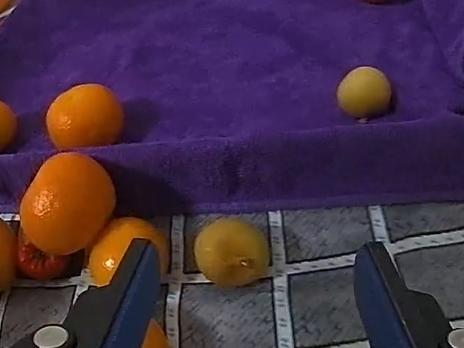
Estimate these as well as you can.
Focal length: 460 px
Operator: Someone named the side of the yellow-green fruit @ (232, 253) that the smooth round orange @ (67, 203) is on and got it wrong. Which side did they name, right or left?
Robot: right
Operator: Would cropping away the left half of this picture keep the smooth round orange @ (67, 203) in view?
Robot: no
